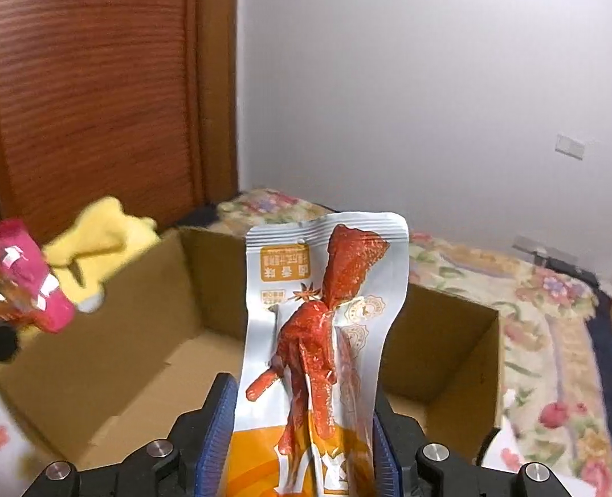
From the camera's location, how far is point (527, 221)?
1.555 metres

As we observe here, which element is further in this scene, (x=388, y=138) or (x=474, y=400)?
(x=388, y=138)

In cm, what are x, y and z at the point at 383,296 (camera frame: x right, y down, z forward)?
(2.5, 1.5, 10.9)

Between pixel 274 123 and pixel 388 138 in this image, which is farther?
pixel 274 123

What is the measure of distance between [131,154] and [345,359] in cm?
99.9

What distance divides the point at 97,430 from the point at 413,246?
105.0 cm

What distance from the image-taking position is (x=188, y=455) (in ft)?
0.223

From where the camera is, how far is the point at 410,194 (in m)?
1.798

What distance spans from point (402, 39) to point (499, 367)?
1718mm

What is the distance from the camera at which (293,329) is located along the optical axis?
0.106 metres

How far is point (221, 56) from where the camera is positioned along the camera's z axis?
1646mm

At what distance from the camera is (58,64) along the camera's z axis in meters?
0.592

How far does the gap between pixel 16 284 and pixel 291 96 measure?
1.919 metres

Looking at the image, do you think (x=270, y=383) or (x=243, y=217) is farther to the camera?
(x=243, y=217)

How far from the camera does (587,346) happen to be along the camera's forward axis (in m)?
0.701

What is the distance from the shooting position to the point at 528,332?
758 millimetres

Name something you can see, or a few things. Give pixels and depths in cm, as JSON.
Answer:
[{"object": "box", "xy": [443, 337], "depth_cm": 25.7}, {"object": "pink packet", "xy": [21, 280], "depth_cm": 10.5}]

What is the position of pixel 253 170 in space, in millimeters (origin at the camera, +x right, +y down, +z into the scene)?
(-320, -488, 2141)
